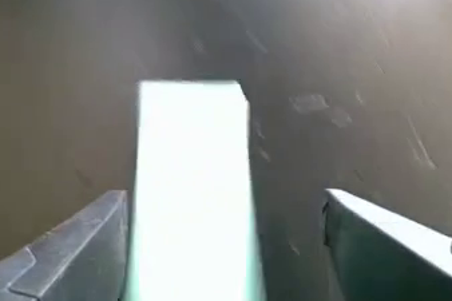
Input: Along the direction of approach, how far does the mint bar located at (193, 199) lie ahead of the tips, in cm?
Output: Around 1.1cm forward.
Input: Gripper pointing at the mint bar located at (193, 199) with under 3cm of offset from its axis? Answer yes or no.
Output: Yes.
